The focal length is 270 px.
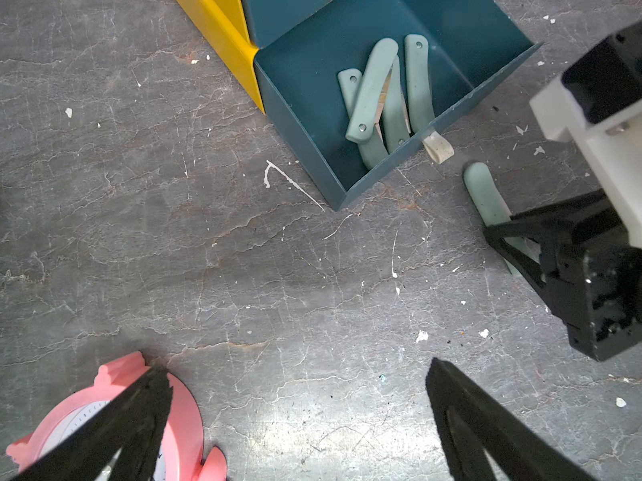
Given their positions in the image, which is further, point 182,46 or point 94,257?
point 182,46

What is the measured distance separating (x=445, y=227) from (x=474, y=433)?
7.58 inches

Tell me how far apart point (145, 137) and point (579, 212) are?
328 mm

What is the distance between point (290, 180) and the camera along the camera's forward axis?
24.5cm

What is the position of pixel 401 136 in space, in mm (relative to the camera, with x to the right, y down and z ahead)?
(73, -90, 252)

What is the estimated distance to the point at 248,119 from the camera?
251 mm

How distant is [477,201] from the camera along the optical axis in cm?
25.0

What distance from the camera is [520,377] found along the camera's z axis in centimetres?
23.2

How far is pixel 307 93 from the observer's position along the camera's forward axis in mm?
254

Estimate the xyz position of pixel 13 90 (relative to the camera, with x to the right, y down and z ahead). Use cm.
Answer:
(-30.6, -14.0, 23.9)

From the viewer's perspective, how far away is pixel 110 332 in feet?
0.70

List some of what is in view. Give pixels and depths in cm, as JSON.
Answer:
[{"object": "bench", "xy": [208, 249], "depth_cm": 23.0}]

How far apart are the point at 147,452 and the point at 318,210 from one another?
190 millimetres

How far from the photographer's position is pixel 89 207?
0.23 meters

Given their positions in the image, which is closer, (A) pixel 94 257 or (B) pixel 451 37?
(A) pixel 94 257

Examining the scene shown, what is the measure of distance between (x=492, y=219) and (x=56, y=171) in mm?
396

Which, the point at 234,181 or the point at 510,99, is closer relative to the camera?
the point at 234,181

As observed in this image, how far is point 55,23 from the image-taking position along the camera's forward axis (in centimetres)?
25.3
